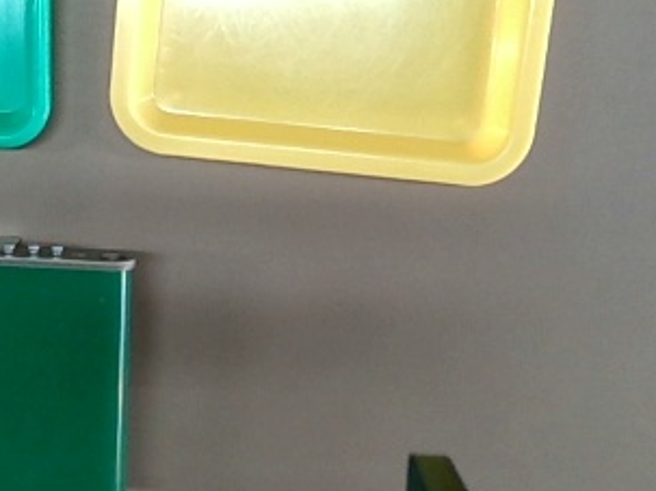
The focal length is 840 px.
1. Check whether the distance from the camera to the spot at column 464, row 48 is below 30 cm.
no
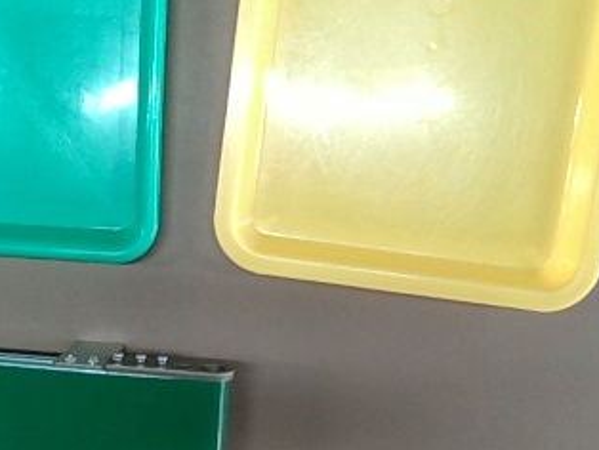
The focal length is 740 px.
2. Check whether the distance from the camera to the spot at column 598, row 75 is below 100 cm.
yes
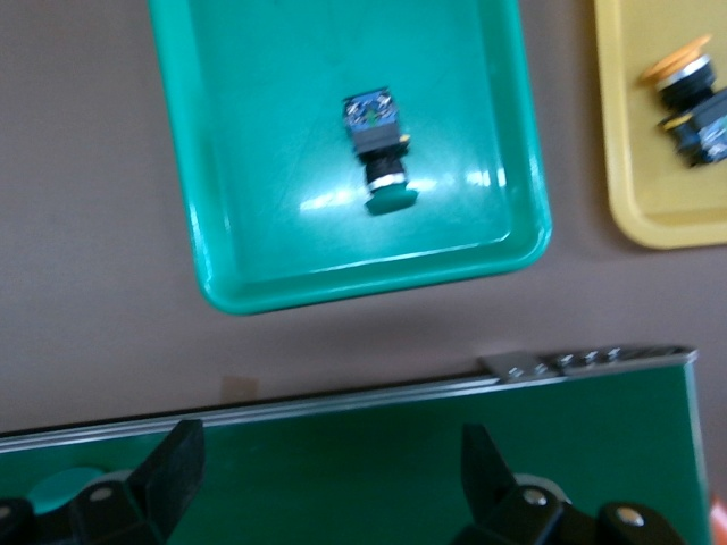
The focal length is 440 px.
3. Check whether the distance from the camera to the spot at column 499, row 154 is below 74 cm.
yes
